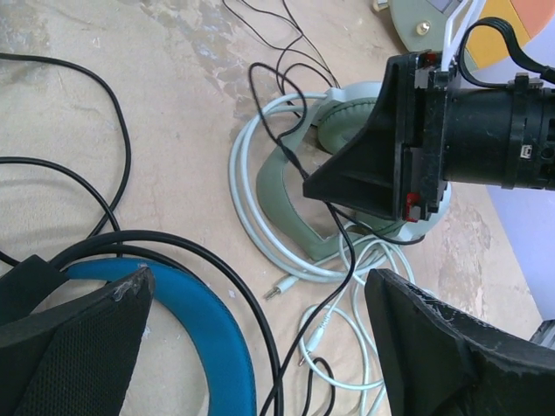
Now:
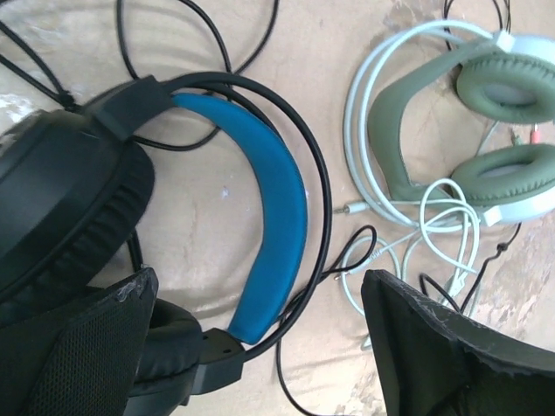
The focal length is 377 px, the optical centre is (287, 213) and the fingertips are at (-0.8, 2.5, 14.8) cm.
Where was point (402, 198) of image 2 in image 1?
[322, 256]
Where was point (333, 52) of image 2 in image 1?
[200, 157]
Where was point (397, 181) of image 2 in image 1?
[309, 242]
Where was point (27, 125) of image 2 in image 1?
out of view
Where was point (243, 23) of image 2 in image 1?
[101, 162]
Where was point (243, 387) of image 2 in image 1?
out of view
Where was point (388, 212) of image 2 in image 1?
[317, 275]
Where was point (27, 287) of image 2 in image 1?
out of view
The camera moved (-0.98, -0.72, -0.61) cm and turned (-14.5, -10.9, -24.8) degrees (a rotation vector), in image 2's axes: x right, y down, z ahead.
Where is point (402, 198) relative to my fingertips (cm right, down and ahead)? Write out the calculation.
Match in image 1: (322, 256)
Lens distortion: small
Corrected for the turn = (322, 256) rotated by (14.5, 10.9, 24.8) degrees = (393, 190)
Parallax in x = 393 - 402 = -9 px, too small to triangulate
Depth by eye ~ 33.9 cm
Right of the camera = (x - centre x) * depth / focal length = (402 - 287) * 33.9 / 377 = 10.3 cm
Down from the camera = (y - centre y) * depth / focal length = (198 - 213) * 33.9 / 377 = -1.3 cm
From the fingertips = (right, down, depth) - fingertips = (10.3, -1.3, 33.9) - (-0.8, 2.5, 14.8) = (11.1, -3.8, 19.1) cm
Between the fingers? no
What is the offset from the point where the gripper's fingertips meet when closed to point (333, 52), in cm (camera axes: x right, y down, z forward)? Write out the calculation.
Match in image 1: (200, 157)
Lens distortion: small
Corrected for the turn = (200, 157) rotated by (14.5, 10.9, 24.8) degrees = (322, 40)
Parallax in y = 40 - 52 = -12 px
Pixels from centre = 40 - 213 = -173 px
Depth = (focal length * move down - pixels from centre * move ahead) / parallax = (377 * (-0.72) - (-173) * (-0.61)) / (-12) = (-271.44 - 105.53) / (-12) = -376.97 / (-12) = 31.4 cm
Right of the camera = (x - centre x) * depth / focal length = (333 - 287) * 31.4 / 377 = 3.8 cm
Down from the camera = (y - centre y) * depth / focal length = (52 - 213) * 31.4 / 377 = -13.4 cm
From the fingertips = (right, down, depth) - fingertips = (3.8, -13.4, 31.4) - (-0.8, 2.5, 14.8) = (4.6, -15.9, 16.6) cm
Between the fingers? no
